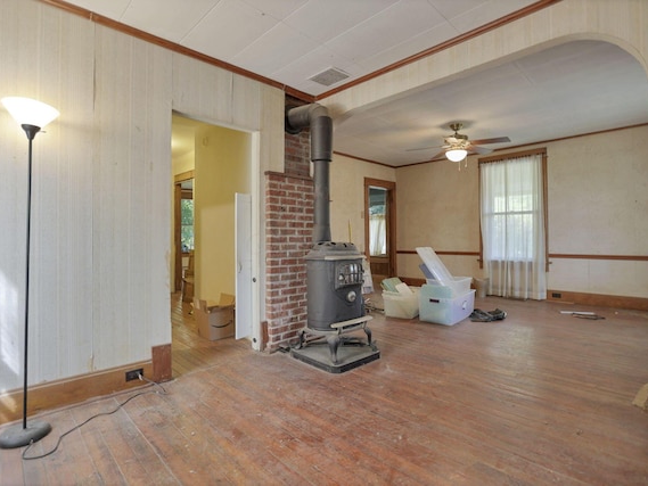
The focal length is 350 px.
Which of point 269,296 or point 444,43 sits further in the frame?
point 269,296

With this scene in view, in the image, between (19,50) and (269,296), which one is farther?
(269,296)

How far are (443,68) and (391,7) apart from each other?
0.75 m

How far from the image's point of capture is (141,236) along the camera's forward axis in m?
2.68

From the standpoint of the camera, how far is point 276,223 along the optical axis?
3.53 meters

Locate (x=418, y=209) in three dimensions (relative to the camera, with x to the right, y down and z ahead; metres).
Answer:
(2.11, -0.74, 7.85)

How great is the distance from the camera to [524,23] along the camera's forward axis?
252cm

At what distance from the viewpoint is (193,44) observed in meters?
2.86

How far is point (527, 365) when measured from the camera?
3.13m

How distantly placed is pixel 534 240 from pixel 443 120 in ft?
9.35

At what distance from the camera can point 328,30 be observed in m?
2.72

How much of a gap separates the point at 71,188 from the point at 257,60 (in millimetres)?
1875

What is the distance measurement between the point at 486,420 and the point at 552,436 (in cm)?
34

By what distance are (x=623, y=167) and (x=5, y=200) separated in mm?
7449

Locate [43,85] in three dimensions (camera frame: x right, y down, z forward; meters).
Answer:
(-1.88, -1.05, 2.30)

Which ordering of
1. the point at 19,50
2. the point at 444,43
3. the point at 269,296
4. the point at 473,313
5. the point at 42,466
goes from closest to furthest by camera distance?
the point at 42,466 < the point at 19,50 < the point at 444,43 < the point at 269,296 < the point at 473,313

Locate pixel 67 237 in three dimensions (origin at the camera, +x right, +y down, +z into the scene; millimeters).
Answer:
(-1766, -38, 2368)

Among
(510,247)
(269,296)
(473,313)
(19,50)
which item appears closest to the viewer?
(19,50)

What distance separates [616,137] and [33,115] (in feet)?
23.7

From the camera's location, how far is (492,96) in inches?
162

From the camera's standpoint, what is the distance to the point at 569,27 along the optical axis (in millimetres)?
2324

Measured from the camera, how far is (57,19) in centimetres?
233

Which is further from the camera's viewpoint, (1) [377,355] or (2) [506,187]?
(2) [506,187]
